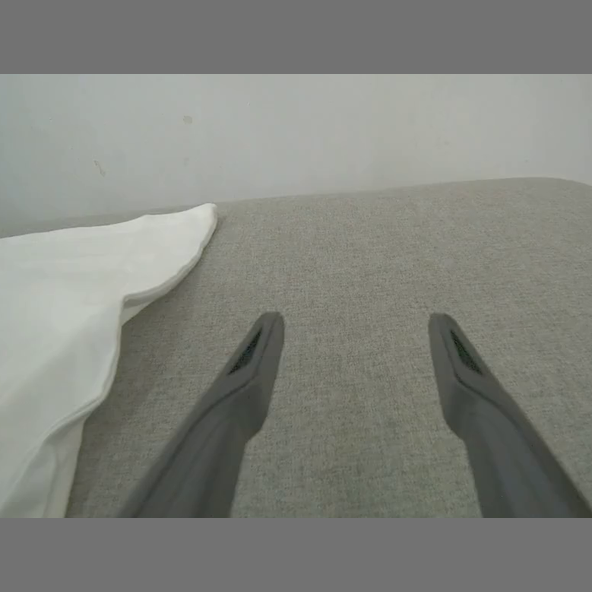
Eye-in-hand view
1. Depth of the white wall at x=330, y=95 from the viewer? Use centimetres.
42.2 cm.
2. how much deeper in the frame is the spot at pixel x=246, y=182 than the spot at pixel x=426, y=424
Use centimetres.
35.0 cm.
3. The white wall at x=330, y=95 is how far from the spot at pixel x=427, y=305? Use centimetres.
32.6 cm.
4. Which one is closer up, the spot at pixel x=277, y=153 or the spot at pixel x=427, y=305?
The spot at pixel x=427, y=305.
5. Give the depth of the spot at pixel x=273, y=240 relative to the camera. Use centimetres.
28.1 cm.
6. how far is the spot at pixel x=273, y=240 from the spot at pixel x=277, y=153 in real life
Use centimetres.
23.8 cm.
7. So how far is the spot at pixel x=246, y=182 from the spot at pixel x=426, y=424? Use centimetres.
42.2 cm.
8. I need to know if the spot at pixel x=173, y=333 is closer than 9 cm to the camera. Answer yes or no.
No.
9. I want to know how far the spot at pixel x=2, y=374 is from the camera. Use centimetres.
20.5 cm.
